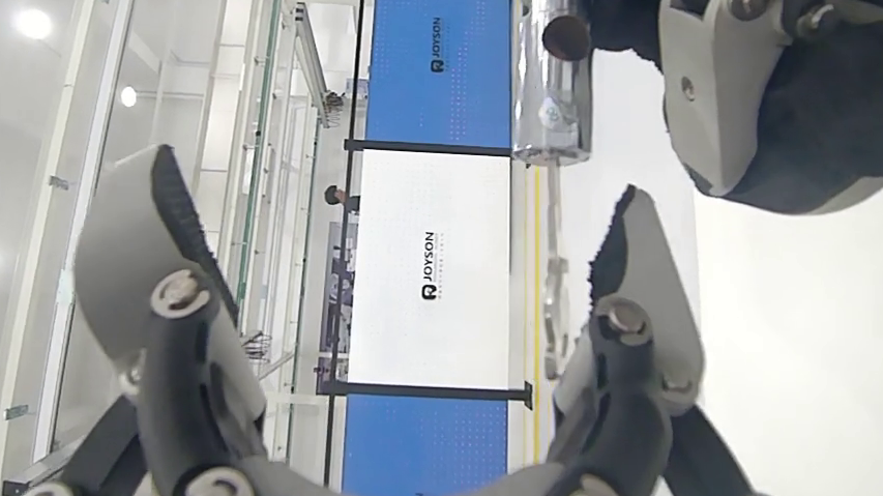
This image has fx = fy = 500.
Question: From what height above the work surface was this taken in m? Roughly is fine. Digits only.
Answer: 0.30

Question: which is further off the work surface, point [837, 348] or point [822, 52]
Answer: point [822, 52]

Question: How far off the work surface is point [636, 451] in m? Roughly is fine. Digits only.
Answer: 0.26

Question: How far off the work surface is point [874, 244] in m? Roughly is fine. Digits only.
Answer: 0.00

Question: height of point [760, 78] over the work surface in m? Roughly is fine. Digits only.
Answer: 0.22

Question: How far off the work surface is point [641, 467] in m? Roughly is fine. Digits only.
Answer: 0.26

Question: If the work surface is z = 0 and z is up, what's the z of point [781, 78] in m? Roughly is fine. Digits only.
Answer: 0.22

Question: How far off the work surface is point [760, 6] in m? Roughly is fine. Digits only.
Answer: 0.23

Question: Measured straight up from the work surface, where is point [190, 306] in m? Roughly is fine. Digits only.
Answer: 0.33

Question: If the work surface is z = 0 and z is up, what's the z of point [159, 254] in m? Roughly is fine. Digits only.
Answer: 0.34

